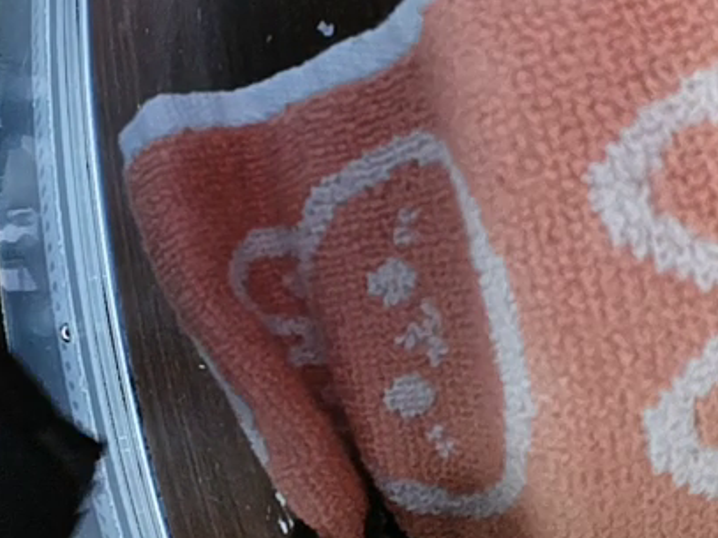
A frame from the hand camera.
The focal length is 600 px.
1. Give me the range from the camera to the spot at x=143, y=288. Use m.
around 0.190 m
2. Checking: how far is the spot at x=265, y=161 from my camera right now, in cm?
around 9.0 cm
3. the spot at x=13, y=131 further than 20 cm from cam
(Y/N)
Y
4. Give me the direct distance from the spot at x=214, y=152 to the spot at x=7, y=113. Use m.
around 0.488 m
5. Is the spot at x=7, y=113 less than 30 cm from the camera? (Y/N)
N
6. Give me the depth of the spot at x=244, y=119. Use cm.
around 9.2 cm
